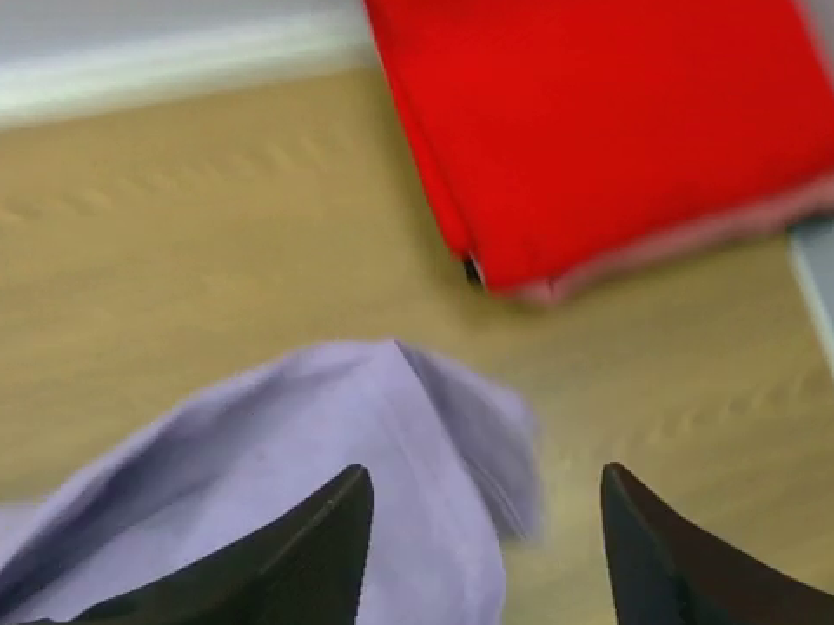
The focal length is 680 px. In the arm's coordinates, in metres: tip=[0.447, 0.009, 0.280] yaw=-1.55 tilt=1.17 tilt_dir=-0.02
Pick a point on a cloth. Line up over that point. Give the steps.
Cloth: at (588, 113)
Where the gripper would land: (459, 553)
Error right in the picture ≈ 0.065 m
Error up in the picture ≈ 0.227 m
Picture right, in the arm's axes = (cos(yaw), sin(yaw)) = (cos(-1.55), sin(-1.55)) = (0.021, -1.000)
Picture up, in the arm's axes = (-sin(yaw), cos(yaw)) = (1.000, 0.021)
Move = error right × picture right + error up × picture up = 0.065 × (0.021, -1.000) + 0.227 × (1.000, 0.021) = (0.228, -0.060) m
Target = tip + move = (0.447, 0.009) + (0.228, -0.060) = (0.675, -0.051) m
Distance to move = √(0.228² + (-0.060)²) = 0.236 m
Already lined up (within 0.02 m)? 0.236 ≥ 0.02, so no
